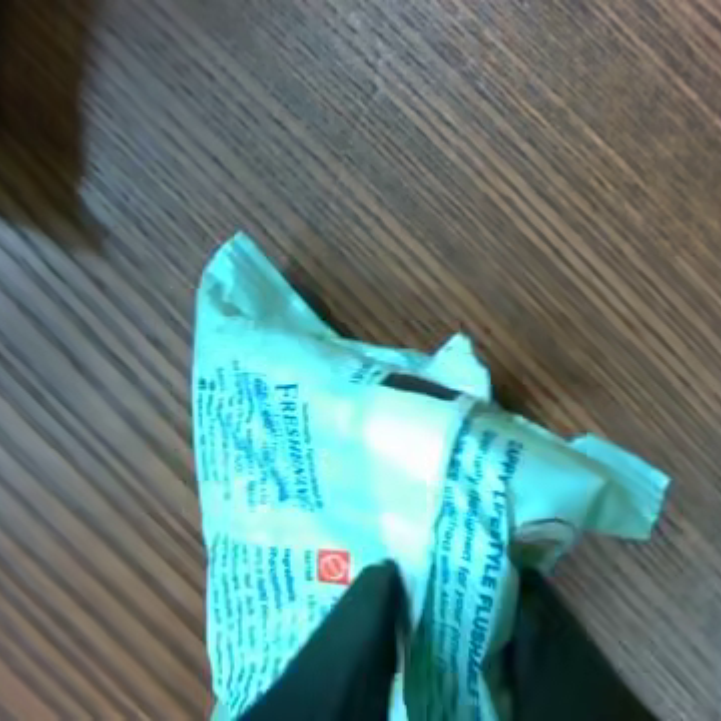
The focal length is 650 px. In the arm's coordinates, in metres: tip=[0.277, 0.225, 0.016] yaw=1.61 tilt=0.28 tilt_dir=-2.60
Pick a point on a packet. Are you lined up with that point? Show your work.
Packet: at (367, 463)
Going straight down, the gripper lands at: (451, 596)
Gap right in the image ~ -0.011 m
Gap up in the image ~ 0.020 m
Image right, in the arm's axes = (cos(yaw), sin(yaw)) = (cos(1.61), sin(1.61)) = (-0.039, 0.999)
Image up, in the arm's axes = (-sin(yaw), cos(yaw)) = (-0.999, -0.039)
Move = gap right * image right + gap up * image up = -0.011 * (-0.039, 0.999) + 0.020 * (-0.999, -0.039) = (-0.020, -0.012) m
New position = tip + move = (0.277, 0.225) + (-0.020, -0.012) = (0.257, 0.213) m
Length of the move = sqrt((-0.020)**2 + (-0.012)**2) = 0.023 m
Lined up (within 0.02 m)? 0.023 >= 0.02, so no
